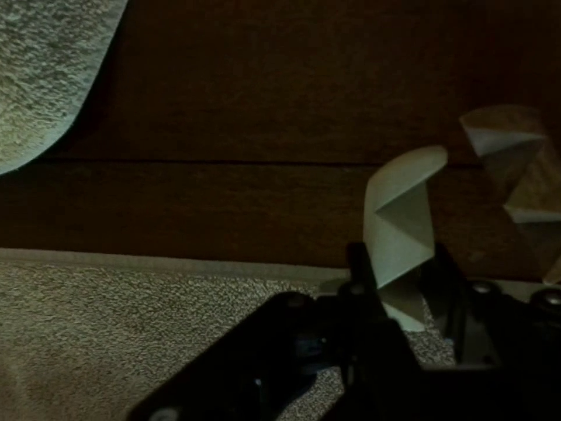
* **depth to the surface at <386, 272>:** 16 cm
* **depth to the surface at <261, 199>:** 21 cm
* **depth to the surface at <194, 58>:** 20 cm
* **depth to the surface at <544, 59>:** 15 cm
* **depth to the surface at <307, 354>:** 12 cm
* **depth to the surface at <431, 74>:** 17 cm
